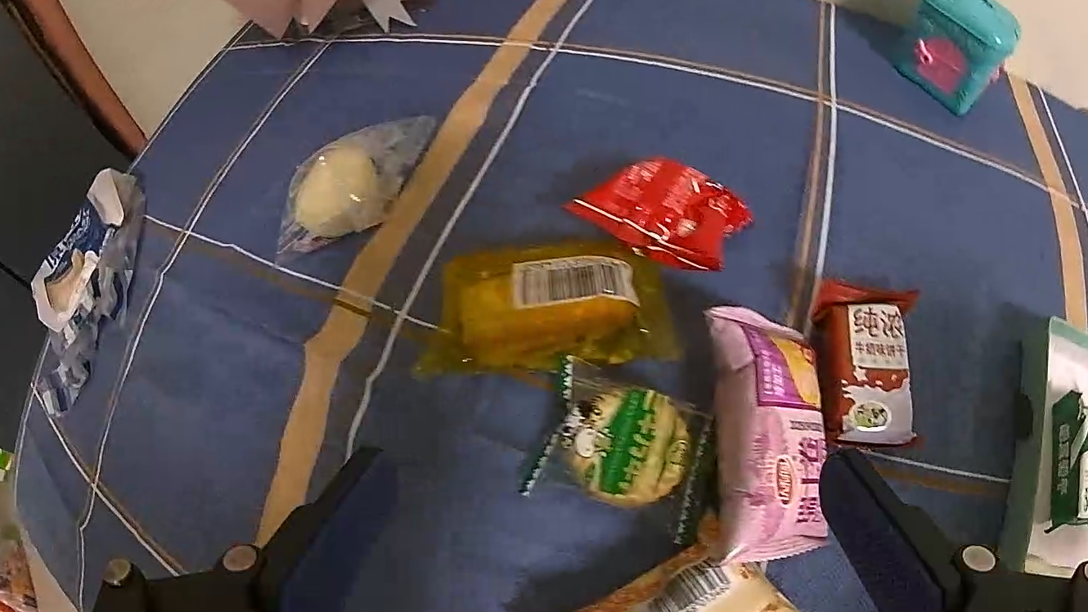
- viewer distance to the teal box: 0.249 metres
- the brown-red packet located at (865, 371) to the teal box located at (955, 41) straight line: 0.255 metres
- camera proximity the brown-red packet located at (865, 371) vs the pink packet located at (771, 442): The pink packet
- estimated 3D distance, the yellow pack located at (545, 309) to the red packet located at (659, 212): 0.063 metres
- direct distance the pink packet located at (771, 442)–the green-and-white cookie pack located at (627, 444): 0.057 metres
